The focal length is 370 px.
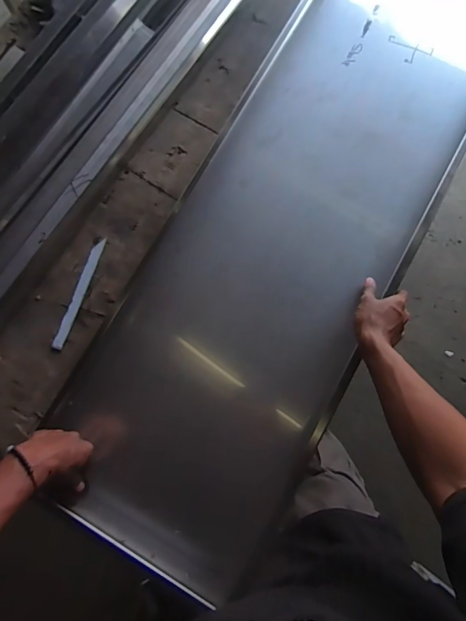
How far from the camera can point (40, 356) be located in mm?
663

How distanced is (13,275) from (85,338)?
0.580 ft

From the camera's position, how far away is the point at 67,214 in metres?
0.692

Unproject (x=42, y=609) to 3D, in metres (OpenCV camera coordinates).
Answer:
(-0.280, 0.438, 0.545)

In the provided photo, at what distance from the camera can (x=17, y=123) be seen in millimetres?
693

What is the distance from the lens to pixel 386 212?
676 mm

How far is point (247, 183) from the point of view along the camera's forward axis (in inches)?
27.13

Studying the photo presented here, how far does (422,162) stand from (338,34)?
1.012 feet

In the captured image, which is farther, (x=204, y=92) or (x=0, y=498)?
(x=204, y=92)

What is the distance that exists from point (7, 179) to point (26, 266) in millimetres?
163

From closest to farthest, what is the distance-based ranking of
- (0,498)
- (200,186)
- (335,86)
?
1. (0,498)
2. (200,186)
3. (335,86)

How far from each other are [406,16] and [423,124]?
0.236 metres

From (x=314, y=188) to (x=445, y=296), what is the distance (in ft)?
3.318

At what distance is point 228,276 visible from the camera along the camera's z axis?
67.3 centimetres

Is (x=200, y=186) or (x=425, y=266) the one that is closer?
(x=200, y=186)

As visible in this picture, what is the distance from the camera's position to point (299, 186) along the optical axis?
2.292 feet

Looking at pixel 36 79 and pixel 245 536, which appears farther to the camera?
pixel 36 79

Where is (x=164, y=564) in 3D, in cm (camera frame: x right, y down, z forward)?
(-11.0, 40.4, 59.1)

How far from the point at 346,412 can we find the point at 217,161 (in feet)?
3.707

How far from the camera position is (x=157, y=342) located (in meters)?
0.666

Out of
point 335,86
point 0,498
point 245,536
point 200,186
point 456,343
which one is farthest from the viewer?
point 456,343

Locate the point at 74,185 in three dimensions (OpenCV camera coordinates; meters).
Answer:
(-0.294, -0.231, 0.690)

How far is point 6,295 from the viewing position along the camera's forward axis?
676mm
